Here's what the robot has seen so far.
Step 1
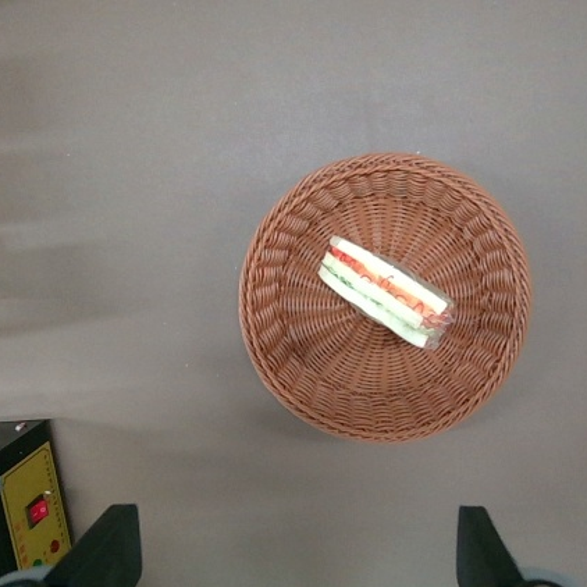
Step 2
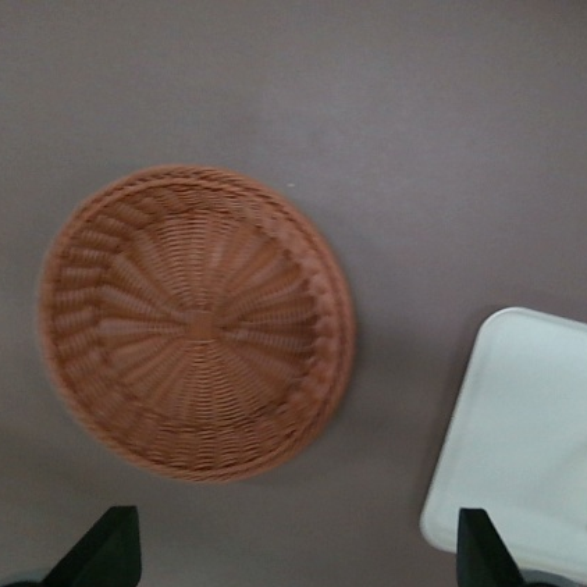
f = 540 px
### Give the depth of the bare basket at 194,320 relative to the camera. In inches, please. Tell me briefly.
21 in or so.

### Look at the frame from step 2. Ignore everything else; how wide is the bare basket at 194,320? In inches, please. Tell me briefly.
The bare basket at 194,320: about 11 in.

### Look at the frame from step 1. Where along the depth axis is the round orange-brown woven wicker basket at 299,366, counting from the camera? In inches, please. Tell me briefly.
Maybe 24 in.

